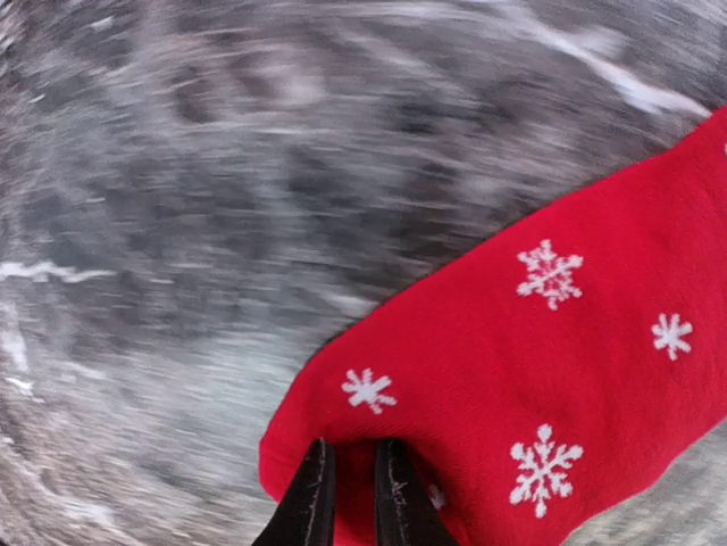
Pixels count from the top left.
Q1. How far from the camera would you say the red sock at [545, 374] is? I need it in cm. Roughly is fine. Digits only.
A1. 8

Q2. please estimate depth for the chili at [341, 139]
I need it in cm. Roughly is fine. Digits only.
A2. No chili in this image.

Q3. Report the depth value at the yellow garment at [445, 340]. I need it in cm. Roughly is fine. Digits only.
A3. Not in the image.

